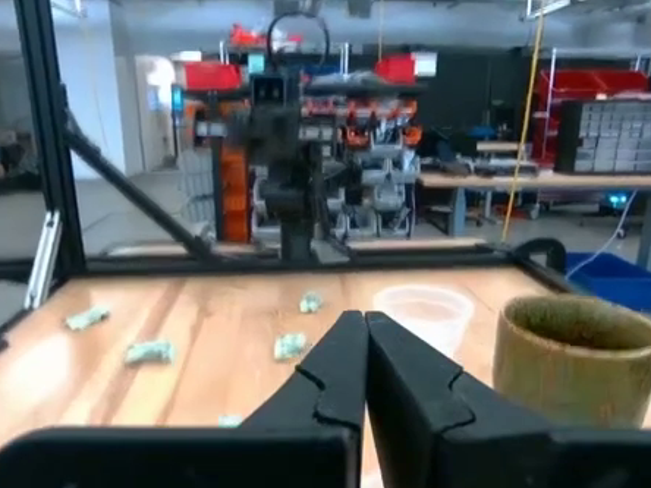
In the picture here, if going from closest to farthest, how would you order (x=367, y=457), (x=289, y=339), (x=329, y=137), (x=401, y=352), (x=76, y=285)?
1. (x=401, y=352)
2. (x=367, y=457)
3. (x=289, y=339)
4. (x=329, y=137)
5. (x=76, y=285)

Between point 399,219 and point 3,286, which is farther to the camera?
point 399,219

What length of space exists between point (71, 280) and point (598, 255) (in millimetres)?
2873

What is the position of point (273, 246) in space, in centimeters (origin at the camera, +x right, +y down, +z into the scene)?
(-9.1, 0.5, 83.2)

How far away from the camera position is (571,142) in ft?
8.07

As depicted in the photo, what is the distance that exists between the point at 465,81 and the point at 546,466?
480.7 cm

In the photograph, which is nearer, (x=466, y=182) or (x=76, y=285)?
(x=76, y=285)

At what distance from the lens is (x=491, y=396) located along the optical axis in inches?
2.63

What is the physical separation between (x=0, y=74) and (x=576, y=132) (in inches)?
191.96

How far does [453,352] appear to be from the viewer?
51.3 centimetres

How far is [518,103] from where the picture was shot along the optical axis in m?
4.45

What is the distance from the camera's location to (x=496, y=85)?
14.535 ft

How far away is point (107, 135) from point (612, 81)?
14.742 feet

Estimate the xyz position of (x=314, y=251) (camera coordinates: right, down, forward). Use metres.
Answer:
(-0.018, 0.012, 0.779)

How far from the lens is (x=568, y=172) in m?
2.49

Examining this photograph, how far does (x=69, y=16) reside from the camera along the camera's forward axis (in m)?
4.49

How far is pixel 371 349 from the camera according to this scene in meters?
0.09

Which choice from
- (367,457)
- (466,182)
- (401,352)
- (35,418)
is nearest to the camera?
(401,352)

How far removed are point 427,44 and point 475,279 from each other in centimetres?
439.2

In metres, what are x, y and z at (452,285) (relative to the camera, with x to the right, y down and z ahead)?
(0.190, 0.062, 0.718)

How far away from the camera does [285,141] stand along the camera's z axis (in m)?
0.58

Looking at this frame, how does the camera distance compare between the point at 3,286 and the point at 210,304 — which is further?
the point at 3,286

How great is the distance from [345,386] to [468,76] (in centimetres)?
479.5
